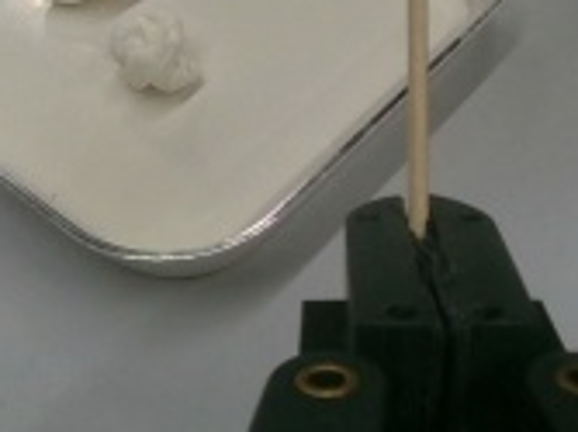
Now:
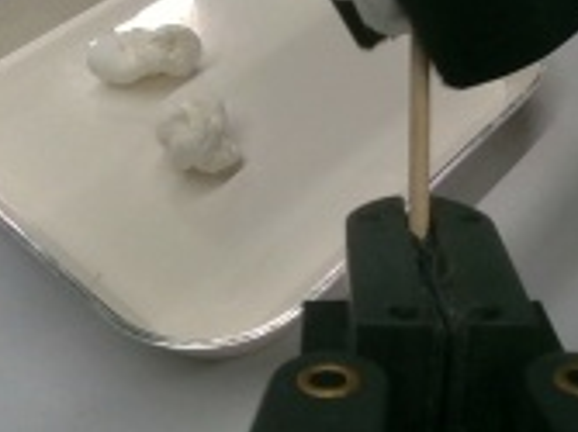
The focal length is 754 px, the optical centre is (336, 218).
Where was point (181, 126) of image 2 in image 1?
[137, 43]
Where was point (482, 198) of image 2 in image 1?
[451, 114]
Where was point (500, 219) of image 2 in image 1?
[470, 134]
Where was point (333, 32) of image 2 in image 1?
out of view
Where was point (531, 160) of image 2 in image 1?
[498, 78]
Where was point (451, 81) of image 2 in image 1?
moved
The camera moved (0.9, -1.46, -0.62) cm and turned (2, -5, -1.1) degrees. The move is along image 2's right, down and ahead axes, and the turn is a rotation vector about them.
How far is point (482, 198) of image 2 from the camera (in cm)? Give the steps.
Same point in image 1: (451, 114)
Lens distortion: small
With the camera's turn undone = (451, 114) rotated by (-2, 5, 1.1) degrees = (521, 142)
Disparity in y = 142 - 198 = -56 px
Pixels from centre = 142 - 218 = -76 px
Depth = (focal length * move down - pixels from centre * move ahead) / disparity = (754 * (-1.46) - (-76) * (-0.62)) / (-56) = (-1100.84 - 47.12) / (-56) = -1147.96 / (-56) = 20.5 cm
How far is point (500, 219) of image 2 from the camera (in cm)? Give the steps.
Same point in image 1: (470, 134)
Lens distortion: small
With the camera's turn undone = (470, 134) rotated by (-2, 5, 1.1) degrees = (540, 162)
Disparity in y = 162 - 219 = -57 px
Pixels from centre = 162 - 218 = -56 px
Depth = (focal length * move down - pixels from centre * move ahead) / disparity = (754 * (-1.46) - (-56) * (-0.62)) / (-57) = (-1100.84 - 34.72) / (-57) = -1135.56 / (-57) = 19.9 cm
